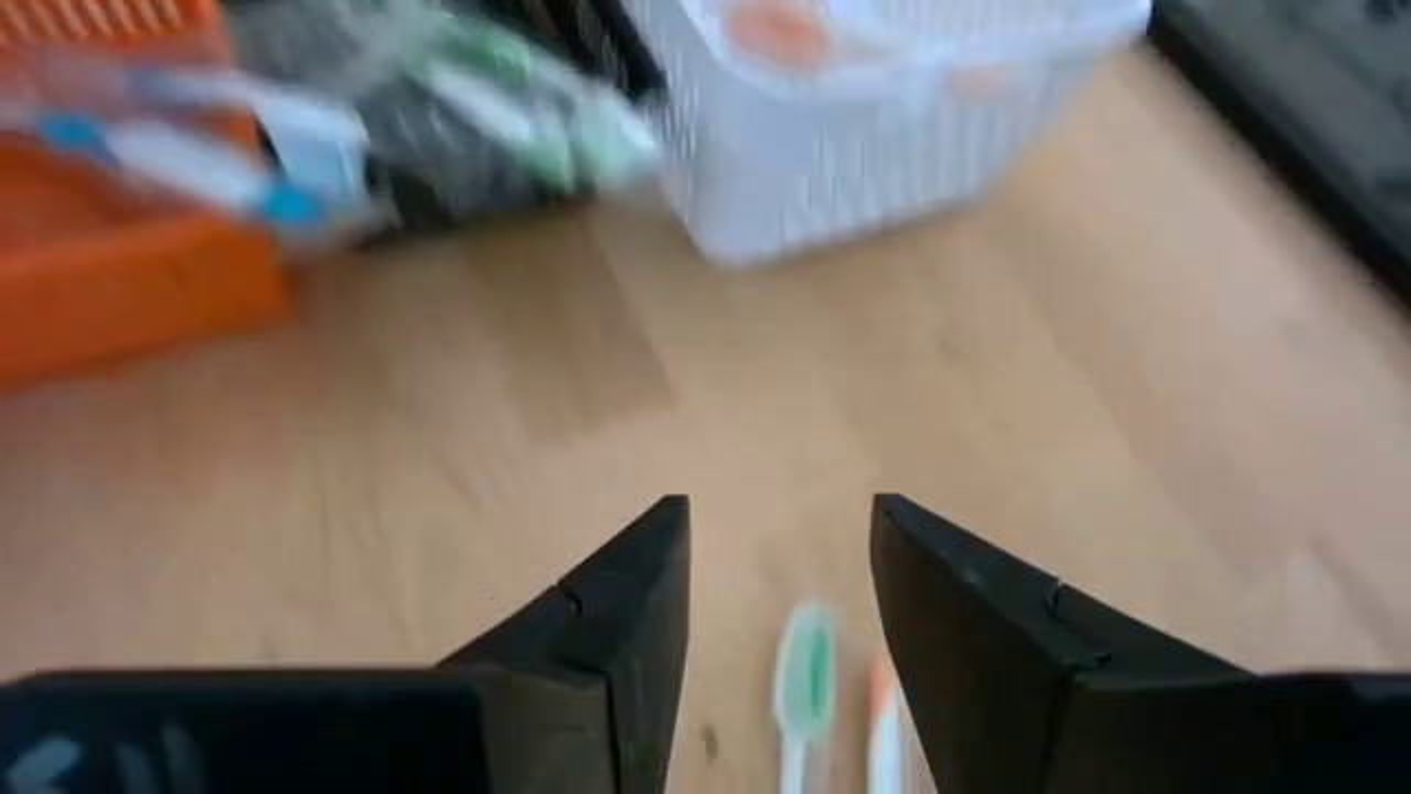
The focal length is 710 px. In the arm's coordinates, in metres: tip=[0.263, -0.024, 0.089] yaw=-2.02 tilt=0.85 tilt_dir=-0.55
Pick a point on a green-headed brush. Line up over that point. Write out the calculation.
Green-headed brush: at (803, 673)
Spot straight below the gripper: (710, 627)
Offset right in the picture ≈ 0.025 m
Offset up in the picture ≈ -0.011 m
Picture right, in the arm's axes = (cos(yaw), sin(yaw)) = (cos(-2.02), sin(-2.02)) = (-0.434, -0.901)
Picture up, in the arm's axes = (-sin(yaw), cos(yaw)) = (0.901, -0.434)
Move = offset right × picture right + offset up × picture up = 0.025 × (-0.434, -0.901) + (-0.011) × (0.901, -0.434) = (-0.021, -0.018) m
Target = tip + move = (0.263, -0.024) + (-0.021, -0.018) = (0.242, -0.042) m
Length of the move = √((-0.021)² + (-0.018)²) = 0.028 m
Lined up to begin with (within 0.02 m)? 0.028 ≥ 0.02, so no
